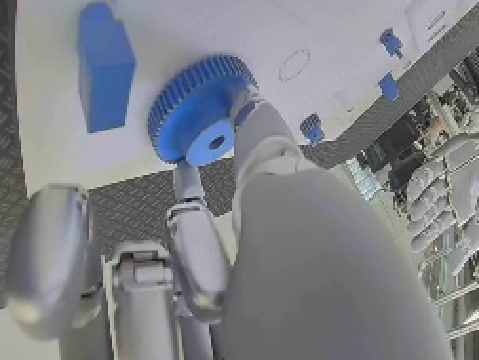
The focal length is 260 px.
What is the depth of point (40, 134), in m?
0.081
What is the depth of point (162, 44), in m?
0.087
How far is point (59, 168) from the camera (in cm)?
10.3
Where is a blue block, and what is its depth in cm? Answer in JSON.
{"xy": [103, 63], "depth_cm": 5.1}
